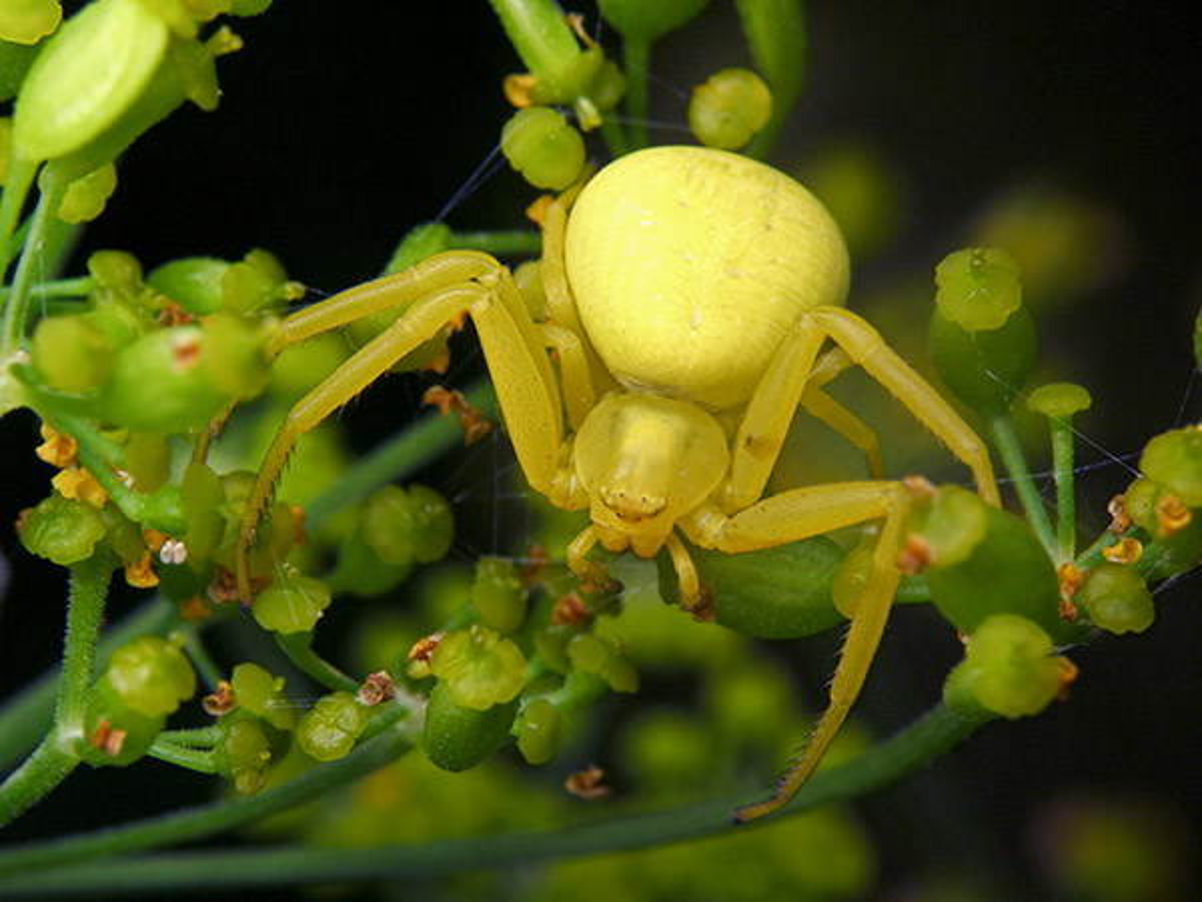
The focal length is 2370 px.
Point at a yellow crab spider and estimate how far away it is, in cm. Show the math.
Pixel: (666, 375)
Opposite edges: (347, 291), (996, 502)
Size in the image = √((996 - 347)² + (502 - 291)²) = 682 px
Actual size ≈ 1.6 cm
Depth = focal length × actual size / size in the image = 2370 × 1.6 / 682 = 5.6 cm
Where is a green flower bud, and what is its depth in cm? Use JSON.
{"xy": [766, 588], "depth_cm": 4.9}
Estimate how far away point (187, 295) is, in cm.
5.2
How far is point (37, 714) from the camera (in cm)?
5.7
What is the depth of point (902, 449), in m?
0.063
